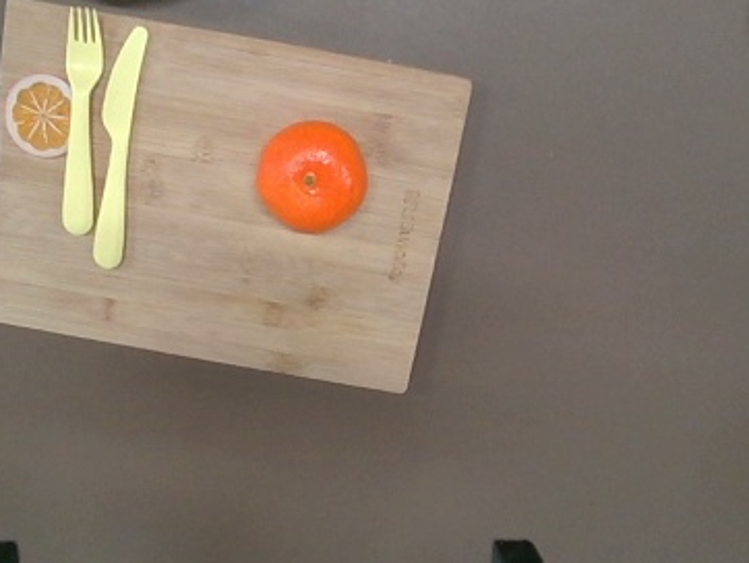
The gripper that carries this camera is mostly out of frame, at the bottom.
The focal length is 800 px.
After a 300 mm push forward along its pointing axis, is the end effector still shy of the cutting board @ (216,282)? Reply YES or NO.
YES

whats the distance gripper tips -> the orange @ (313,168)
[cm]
37.7 cm

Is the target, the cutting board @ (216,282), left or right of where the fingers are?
left

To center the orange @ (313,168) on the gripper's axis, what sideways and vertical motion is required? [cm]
right by 1.3 cm, up by 8.7 cm

